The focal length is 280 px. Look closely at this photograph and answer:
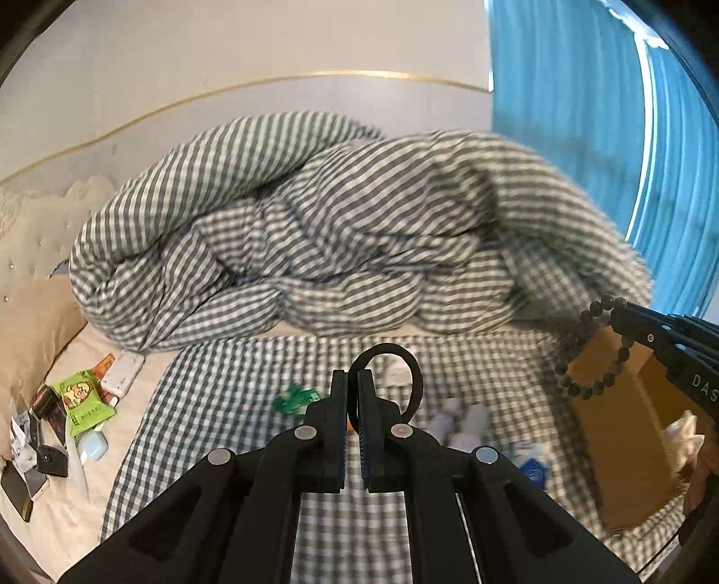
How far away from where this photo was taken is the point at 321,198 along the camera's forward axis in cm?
37.5

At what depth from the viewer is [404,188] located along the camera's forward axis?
35.9 cm

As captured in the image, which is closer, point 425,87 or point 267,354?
point 267,354

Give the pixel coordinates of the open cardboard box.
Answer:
(629, 431)

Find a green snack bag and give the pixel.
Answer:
(83,400)

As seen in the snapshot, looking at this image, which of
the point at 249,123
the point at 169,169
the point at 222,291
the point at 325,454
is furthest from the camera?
the point at 222,291

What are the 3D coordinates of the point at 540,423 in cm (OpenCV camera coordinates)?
(28.4, 17.2, 31.5)

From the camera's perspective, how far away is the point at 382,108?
37.84 inches

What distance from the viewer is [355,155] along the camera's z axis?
36.2 centimetres

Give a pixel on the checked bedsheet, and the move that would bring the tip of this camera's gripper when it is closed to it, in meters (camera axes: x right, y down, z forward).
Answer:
(225, 391), offset (-0.199, 0.100, 0.271)

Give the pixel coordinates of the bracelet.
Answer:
(589,351)

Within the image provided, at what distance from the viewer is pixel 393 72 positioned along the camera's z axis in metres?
0.854

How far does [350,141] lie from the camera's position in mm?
414

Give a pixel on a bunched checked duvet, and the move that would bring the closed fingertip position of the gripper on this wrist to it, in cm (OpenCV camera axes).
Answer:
(315,233), offset (-5.2, -14.8, 28.4)

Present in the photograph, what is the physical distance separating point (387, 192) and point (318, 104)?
934 millimetres

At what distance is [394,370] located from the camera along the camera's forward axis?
401mm

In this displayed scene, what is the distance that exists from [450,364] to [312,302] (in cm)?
25.2

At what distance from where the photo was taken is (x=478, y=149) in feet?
1.005

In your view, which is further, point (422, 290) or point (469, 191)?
point (422, 290)

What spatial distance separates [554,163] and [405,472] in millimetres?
1783

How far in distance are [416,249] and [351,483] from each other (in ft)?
1.121

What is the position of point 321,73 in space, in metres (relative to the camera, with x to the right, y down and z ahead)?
(-0.119, -0.986, 0.857)

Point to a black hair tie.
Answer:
(416, 382)
